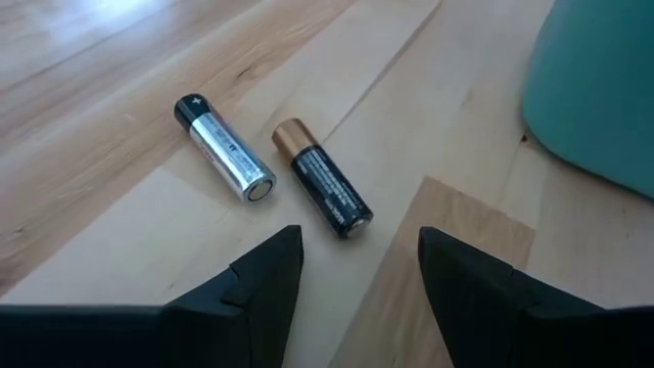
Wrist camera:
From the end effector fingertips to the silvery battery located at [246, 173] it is 4.5 centimeters.
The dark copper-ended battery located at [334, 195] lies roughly 1.9 centimeters from the fingertips.
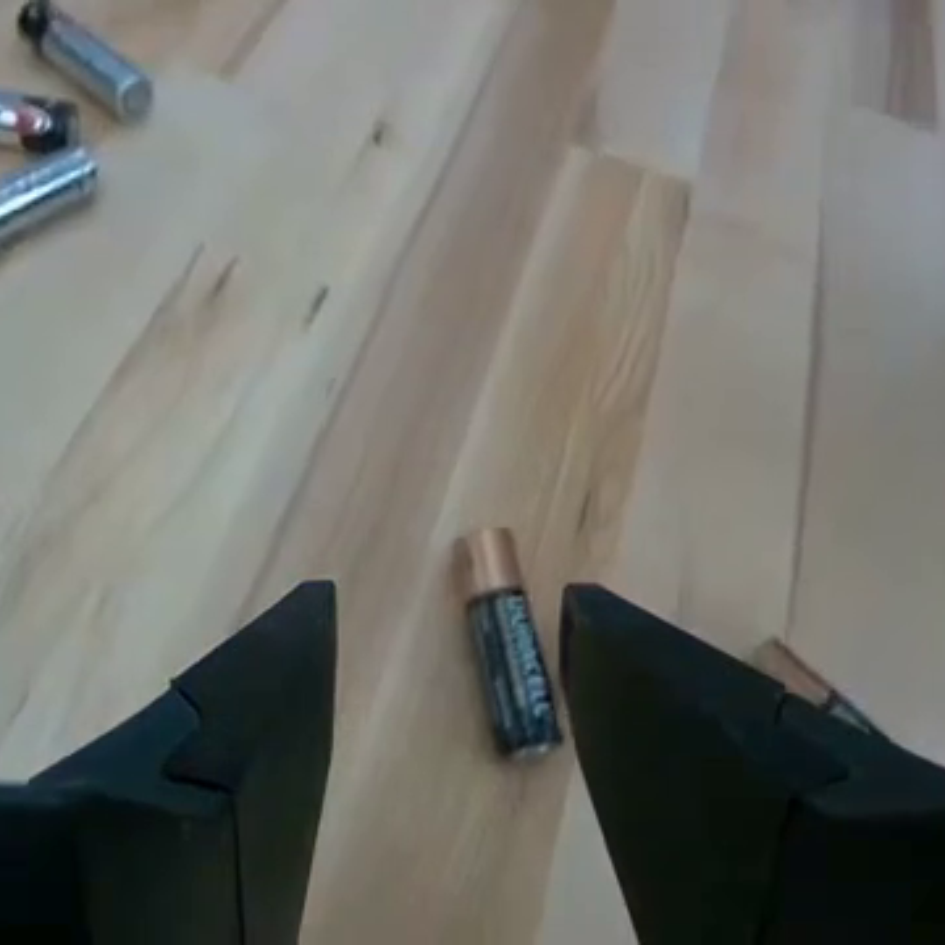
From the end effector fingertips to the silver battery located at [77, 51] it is 23.5 centimeters.
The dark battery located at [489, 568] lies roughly 8.3 centimeters from the fingertips.
